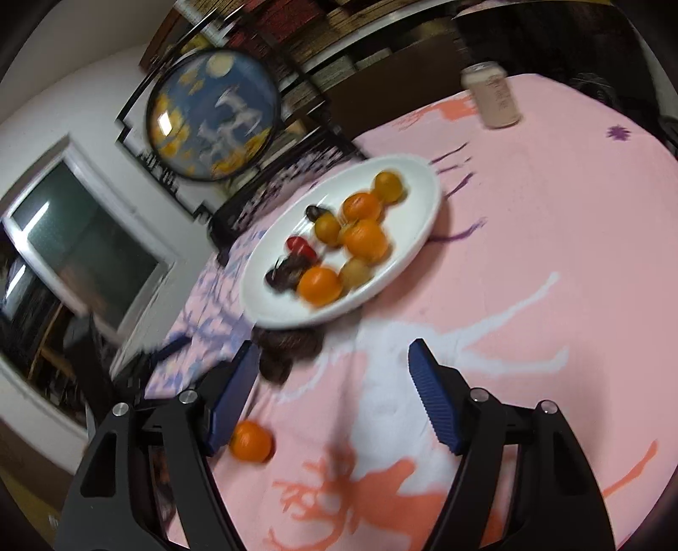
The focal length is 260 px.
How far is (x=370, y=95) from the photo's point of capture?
909 millimetres

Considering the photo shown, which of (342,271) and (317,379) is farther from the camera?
(342,271)

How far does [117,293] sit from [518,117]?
1683 mm

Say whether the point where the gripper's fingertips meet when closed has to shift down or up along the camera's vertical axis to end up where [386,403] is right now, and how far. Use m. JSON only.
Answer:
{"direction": "down", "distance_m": 0.043}

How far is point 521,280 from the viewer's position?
14.0 cm

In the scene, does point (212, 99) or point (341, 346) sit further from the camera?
point (212, 99)

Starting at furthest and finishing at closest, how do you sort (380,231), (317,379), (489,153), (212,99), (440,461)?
(212,99), (489,153), (380,231), (317,379), (440,461)

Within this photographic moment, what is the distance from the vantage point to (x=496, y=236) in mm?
174

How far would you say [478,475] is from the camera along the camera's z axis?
4.3cm

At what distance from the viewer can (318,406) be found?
178 mm

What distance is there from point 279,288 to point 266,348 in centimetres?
7.6

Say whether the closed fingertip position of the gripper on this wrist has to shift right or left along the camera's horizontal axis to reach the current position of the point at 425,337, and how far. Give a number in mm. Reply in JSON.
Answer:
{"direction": "right", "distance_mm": 59}

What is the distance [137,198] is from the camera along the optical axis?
1077 millimetres

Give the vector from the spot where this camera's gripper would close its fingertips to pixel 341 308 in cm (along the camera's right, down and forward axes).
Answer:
(0.3, -1.4, 5.8)

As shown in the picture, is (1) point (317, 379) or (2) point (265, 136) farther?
(2) point (265, 136)

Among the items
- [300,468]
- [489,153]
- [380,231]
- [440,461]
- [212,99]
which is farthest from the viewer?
[212,99]

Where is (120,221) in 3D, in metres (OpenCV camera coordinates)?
(-1.194, -0.311, 1.056)

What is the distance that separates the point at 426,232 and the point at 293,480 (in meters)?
0.21

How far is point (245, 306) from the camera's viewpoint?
265 mm

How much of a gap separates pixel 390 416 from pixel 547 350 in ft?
0.33

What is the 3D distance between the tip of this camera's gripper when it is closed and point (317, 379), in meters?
0.08

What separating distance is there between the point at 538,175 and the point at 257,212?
1.768ft

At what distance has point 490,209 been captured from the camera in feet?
0.64

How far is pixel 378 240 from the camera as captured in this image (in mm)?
216

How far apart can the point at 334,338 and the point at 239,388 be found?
0.13m

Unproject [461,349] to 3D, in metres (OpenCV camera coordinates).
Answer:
(0.077, 0.044, 0.142)

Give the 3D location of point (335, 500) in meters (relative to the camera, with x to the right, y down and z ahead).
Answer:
(0.000, 0.139, 0.118)
